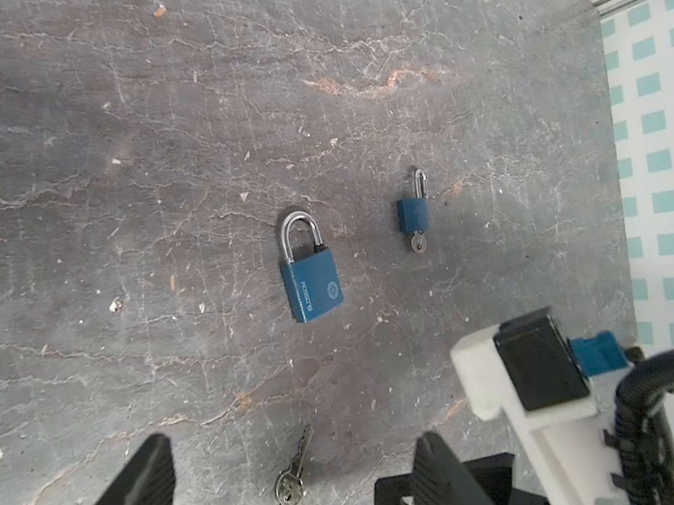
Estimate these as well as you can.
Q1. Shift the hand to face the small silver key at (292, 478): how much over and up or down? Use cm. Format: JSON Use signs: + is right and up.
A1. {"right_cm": 0.4, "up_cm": -16.6}

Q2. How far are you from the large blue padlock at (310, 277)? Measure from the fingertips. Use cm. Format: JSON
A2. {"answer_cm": 18.5}

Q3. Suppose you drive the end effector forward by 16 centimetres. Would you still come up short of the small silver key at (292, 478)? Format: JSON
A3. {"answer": false}

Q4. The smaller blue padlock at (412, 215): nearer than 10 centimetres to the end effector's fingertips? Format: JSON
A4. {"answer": false}

